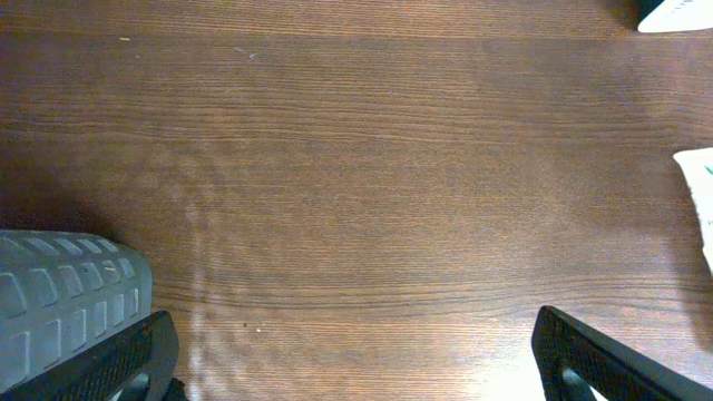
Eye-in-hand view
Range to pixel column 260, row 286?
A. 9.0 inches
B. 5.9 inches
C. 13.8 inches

C

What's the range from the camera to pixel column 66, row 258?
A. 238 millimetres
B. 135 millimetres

A

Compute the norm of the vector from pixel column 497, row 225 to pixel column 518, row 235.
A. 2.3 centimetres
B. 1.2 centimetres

A

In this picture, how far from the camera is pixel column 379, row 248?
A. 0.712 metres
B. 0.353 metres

B

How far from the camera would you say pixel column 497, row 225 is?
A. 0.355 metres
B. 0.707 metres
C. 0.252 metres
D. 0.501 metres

A

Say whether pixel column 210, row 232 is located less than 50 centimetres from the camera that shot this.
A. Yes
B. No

A

